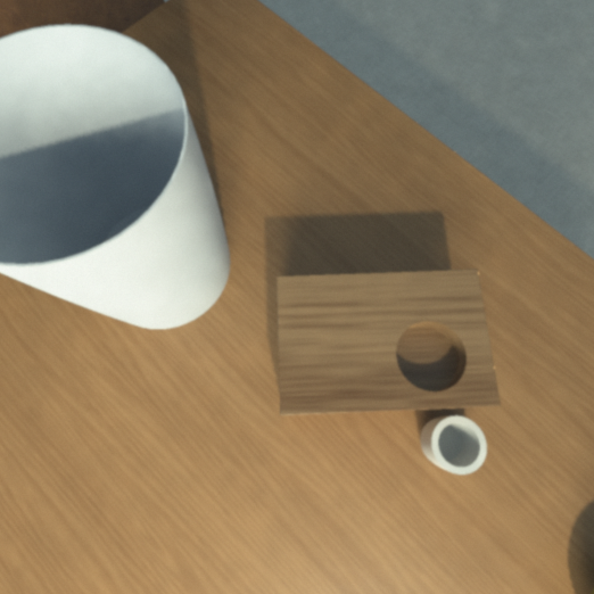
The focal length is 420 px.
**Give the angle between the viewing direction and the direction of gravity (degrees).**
15 degrees

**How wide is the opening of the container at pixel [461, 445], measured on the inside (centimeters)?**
2.6 cm

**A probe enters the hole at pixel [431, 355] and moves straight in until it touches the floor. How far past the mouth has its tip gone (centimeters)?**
1.6 cm

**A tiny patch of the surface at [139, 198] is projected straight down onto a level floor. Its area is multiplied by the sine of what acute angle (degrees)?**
4 degrees

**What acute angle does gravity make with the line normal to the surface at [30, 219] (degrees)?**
87 degrees

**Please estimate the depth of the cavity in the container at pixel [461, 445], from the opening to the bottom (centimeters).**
2.8 cm

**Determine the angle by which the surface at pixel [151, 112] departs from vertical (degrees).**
2 degrees

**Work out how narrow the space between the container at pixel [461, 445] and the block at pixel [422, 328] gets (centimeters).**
0.5 cm

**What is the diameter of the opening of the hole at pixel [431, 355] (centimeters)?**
4.2 cm

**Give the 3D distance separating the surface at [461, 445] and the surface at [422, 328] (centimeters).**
8.7 cm

